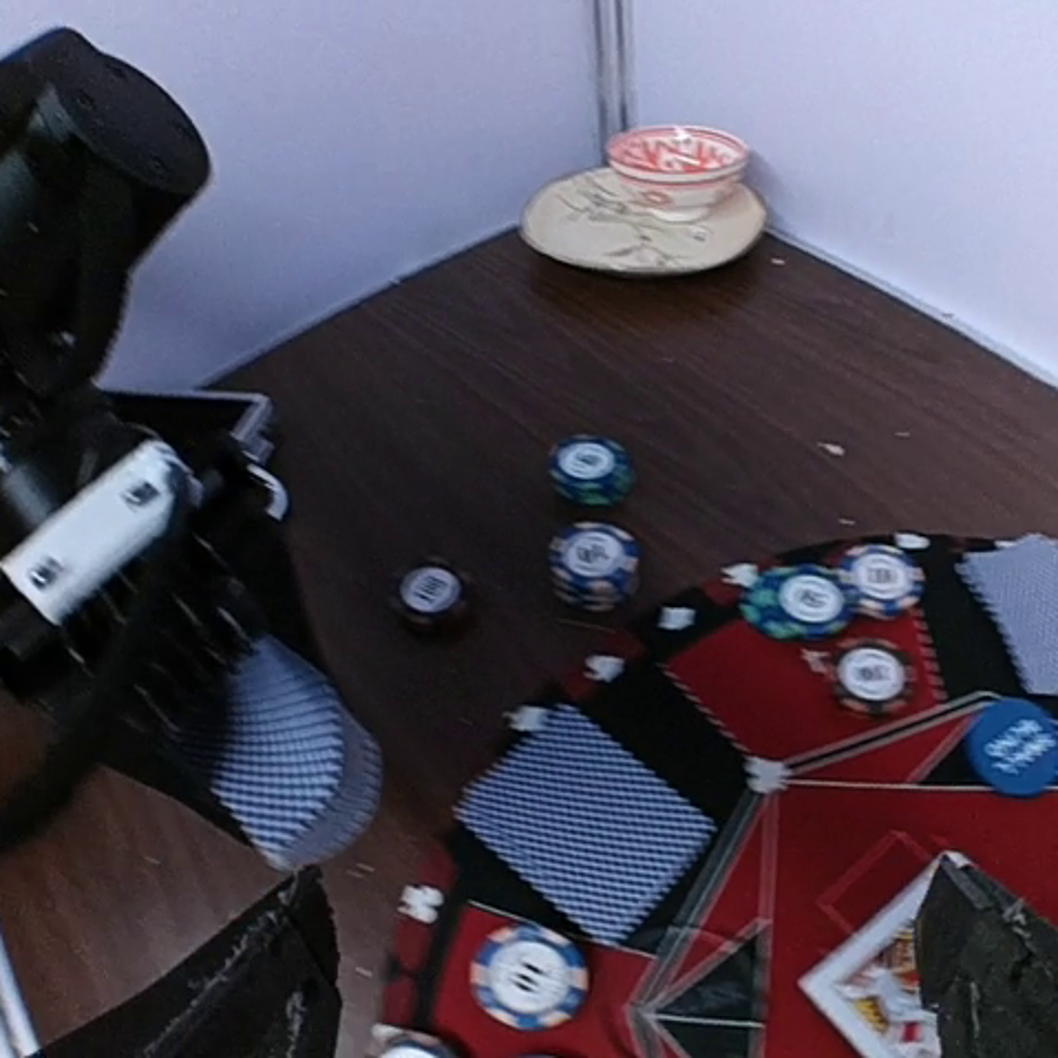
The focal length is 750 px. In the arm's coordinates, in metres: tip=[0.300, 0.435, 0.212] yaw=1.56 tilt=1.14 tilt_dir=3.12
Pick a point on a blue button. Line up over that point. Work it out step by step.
Blue button: at (1017, 747)
Where the gripper would land: (628, 1016)
Error right in the image ≈ 0.175 m
Error up in the image ≈ 0.098 m
Image right, in the arm's axes = (cos(yaw), sin(yaw)) = (cos(1.56), sin(1.56)) = (0.011, 1.000)
Image up, in the arm's axes = (-sin(yaw), cos(yaw)) = (-1.000, 0.011)
Move = error right × image right + error up × image up = 0.175 × (0.011, 1.000) + 0.098 × (-1.000, 0.011) = (-0.096, 0.176) m
Target = tip + move = (0.300, 0.435) + (-0.096, 0.176) = (0.204, 0.611) m
Length of the move = √((-0.096)² + 0.176²) = 0.200 m
Lined up before the move (within 0.02 m)? 0.200 ≥ 0.02, so no
